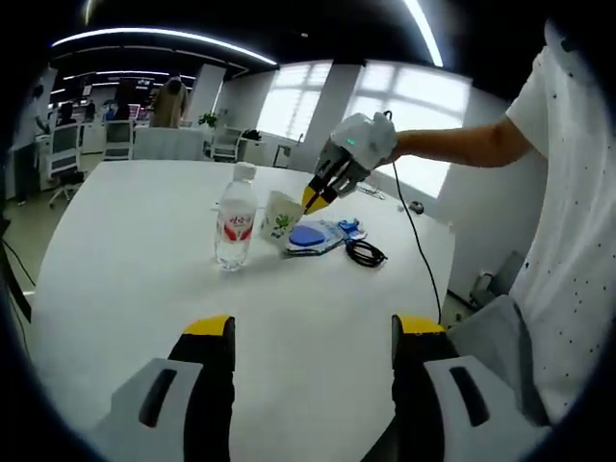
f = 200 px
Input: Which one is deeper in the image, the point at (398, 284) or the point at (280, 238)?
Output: the point at (398, 284)
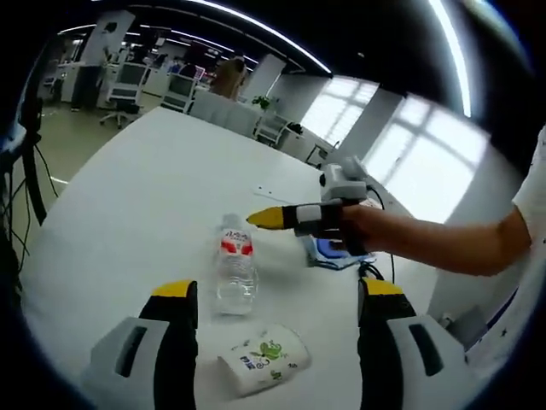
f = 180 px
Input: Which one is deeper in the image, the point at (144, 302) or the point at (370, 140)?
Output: the point at (370, 140)
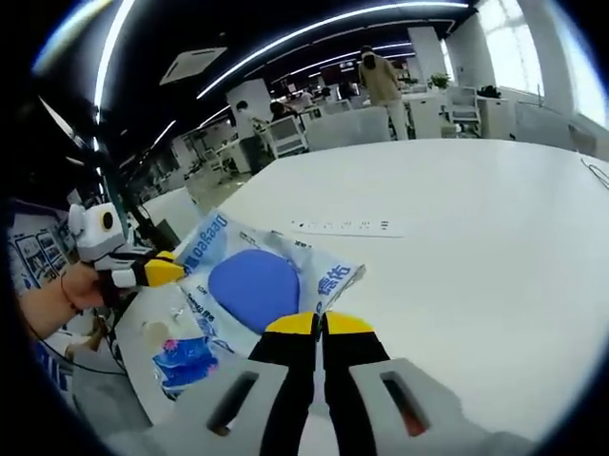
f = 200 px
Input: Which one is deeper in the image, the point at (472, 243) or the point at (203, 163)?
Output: the point at (203, 163)
